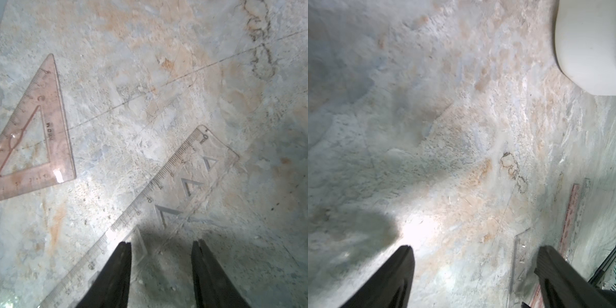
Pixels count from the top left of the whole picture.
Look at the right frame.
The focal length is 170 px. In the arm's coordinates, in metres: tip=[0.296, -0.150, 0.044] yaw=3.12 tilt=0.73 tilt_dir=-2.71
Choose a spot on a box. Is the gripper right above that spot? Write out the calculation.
Box: pixel (600, 53)
Where the gripper would land: (442, 224)
Gap right in the image ≈ 0.126 m
Gap up in the image ≈ 0.120 m
Image right, in the arm's axes = (cos(yaw), sin(yaw)) = (cos(3.12), sin(3.12)) = (-1.000, 0.022)
Image up, in the arm's axes = (-sin(yaw), cos(yaw)) = (-0.022, -1.000)
Move = gap right × image right + gap up × image up = 0.126 × (-1.000, 0.022) + 0.120 × (-0.022, -1.000) = (-0.129, -0.117) m
New position = tip + move = (0.296, -0.150) + (-0.129, -0.117) = (0.167, -0.267) m
Length of the move = √((-0.129)² + (-0.117)²) = 0.174 m
Lined up (within 0.02 m)? 0.174 ≥ 0.02, so no
